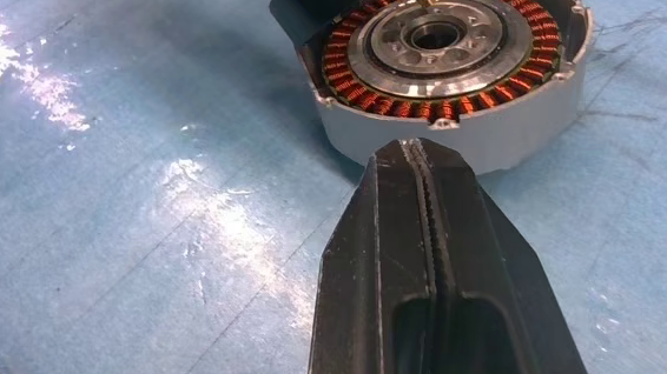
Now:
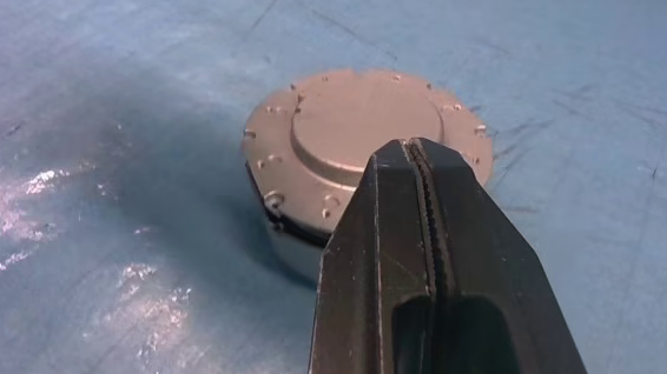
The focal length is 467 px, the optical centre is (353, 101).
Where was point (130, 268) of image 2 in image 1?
[177, 165]
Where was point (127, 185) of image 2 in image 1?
[176, 80]
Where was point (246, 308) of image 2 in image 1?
[301, 212]
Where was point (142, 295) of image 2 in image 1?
[188, 193]
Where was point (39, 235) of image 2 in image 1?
[87, 128]
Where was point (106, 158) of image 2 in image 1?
[154, 53]
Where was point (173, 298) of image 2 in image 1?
[222, 197]
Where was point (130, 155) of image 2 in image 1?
[178, 50]
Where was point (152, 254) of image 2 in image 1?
[200, 151]
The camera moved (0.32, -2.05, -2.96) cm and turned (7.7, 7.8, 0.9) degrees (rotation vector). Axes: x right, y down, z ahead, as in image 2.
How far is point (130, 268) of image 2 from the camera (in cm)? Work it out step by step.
Same point in image 1: (177, 165)
Lens distortion: small
Corrected for the turn = (177, 165) rotated by (-7.7, -7.8, -0.9) degrees = (95, 241)
Disparity in x = 95 - 130 = -35 px
Pixels from centre = 95 - 353 = -258 px
Depth = (focal length * move right - pixels from centre * move ahead) / disparity = (467 * 0.32 - (-258) * (-2.96)) / (-35) = (149.44 - 763.68) / (-35) = -614.24 / (-35) = 17.5 cm
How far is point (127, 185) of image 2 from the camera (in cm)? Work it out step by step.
Same point in image 1: (176, 80)
Lens distortion: small
Corrected for the turn = (176, 80) rotated by (-7.7, -7.8, -0.9) degrees = (98, 147)
Disparity in y = 147 - 185 = -38 px
Pixels from centre = 147 - 101 = 46 px
Depth = (focal length * move down - pixels from centre * move ahead) / disparity = (467 * (-2.05) - 46 * (-2.96)) / (-38) = (-957.35 - (-136.16)) / (-38) = -821.19 / (-38) = 21.6 cm
